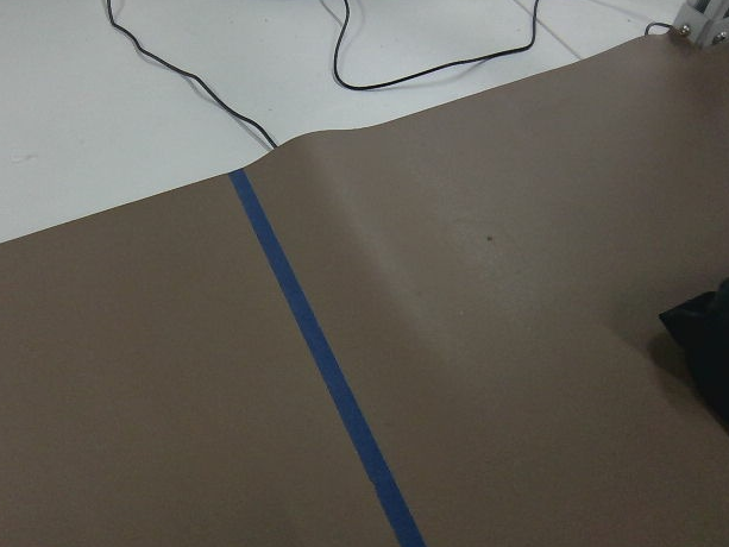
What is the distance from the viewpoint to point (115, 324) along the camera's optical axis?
297 millimetres

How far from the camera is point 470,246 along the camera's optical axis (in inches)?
12.94

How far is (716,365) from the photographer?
27.8 cm

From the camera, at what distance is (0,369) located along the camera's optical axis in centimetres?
28.2

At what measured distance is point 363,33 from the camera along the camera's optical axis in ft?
2.049

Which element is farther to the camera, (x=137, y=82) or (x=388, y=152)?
(x=137, y=82)

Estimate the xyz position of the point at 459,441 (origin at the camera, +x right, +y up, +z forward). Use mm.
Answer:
(45, -80, 264)

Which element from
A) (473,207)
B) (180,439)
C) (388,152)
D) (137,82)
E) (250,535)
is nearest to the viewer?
(250,535)

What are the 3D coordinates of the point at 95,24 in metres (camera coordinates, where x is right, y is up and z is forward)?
(-0.305, 0.283, 0.625)

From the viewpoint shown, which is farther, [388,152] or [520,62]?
[520,62]

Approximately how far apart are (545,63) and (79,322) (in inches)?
20.84

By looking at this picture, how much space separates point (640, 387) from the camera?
281 mm

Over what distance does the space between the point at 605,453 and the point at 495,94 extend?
259 millimetres

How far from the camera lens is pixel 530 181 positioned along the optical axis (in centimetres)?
35.8

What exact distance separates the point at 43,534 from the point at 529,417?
0.228m

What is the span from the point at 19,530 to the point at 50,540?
1.5cm

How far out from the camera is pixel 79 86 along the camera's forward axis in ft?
1.857

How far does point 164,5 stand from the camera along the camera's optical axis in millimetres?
649

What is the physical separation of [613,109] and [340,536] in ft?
1.106

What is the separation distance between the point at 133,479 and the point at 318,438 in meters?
0.086

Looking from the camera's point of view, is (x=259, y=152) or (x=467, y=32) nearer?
(x=259, y=152)

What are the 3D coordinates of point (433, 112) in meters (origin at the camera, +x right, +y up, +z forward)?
(0.049, 0.114, 0.392)

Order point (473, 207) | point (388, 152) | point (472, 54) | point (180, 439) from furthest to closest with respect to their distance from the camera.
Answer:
point (472, 54) → point (388, 152) → point (473, 207) → point (180, 439)
